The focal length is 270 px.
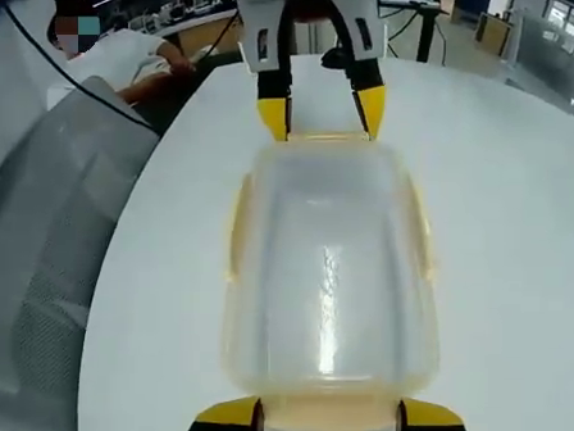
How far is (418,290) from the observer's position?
19.0 centimetres

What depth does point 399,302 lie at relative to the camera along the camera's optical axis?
187 millimetres

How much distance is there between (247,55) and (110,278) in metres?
0.250

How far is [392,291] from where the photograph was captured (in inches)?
7.59

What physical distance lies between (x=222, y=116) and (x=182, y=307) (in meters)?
0.293

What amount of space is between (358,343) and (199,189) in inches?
9.08

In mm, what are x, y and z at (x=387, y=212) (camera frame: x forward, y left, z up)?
(236, -91, 5)

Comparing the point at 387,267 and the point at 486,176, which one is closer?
the point at 387,267

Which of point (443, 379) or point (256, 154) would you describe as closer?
point (443, 379)

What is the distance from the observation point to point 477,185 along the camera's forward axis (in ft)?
0.830

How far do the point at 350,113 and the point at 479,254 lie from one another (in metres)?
0.249

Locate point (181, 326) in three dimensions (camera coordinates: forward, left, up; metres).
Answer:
(0.203, 0.093, -0.089)

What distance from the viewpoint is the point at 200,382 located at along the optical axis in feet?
0.565

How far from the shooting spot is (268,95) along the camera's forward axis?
0.189 metres

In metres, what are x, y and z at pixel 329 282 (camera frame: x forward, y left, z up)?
(0.205, -0.033, -0.053)

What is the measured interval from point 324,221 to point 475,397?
198mm

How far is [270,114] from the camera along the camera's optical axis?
0.196m

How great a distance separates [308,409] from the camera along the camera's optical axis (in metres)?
0.091

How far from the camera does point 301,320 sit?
192 mm

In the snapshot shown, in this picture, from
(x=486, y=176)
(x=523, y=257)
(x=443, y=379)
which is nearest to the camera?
(x=443, y=379)

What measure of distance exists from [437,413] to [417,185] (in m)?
0.234

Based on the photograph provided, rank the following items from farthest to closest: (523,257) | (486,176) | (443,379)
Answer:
(486,176)
(523,257)
(443,379)

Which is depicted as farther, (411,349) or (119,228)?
(119,228)
